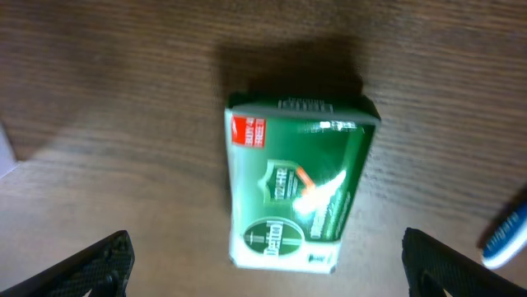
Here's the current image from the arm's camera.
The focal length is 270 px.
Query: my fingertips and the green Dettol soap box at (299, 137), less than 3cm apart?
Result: Nope
